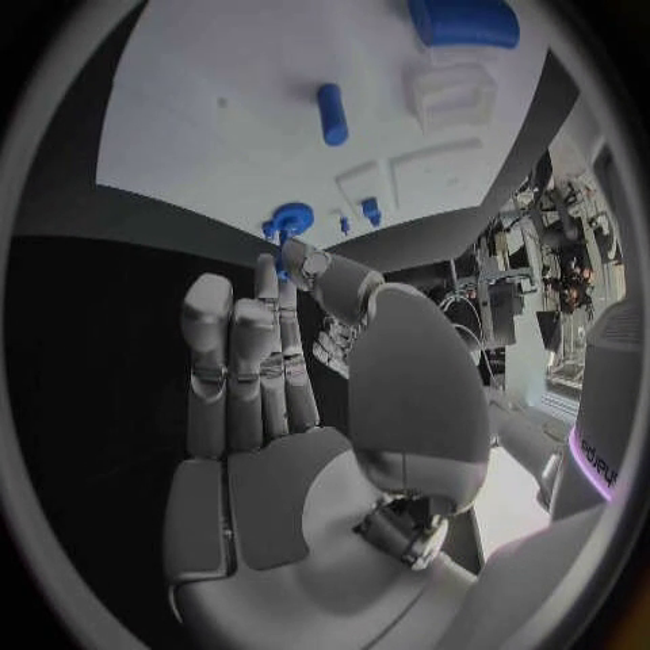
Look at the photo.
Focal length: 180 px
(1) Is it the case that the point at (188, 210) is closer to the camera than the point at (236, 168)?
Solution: no
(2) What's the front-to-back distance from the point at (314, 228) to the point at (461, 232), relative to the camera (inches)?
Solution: 2.2 inches
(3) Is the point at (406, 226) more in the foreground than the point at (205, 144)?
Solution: no
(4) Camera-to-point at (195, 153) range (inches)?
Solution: 4.4 inches
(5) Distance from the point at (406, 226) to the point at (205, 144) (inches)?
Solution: 14.4 inches
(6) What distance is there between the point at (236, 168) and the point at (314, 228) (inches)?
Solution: 6.9 inches
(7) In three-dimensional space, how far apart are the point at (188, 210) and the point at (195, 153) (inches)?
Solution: 3.5 inches
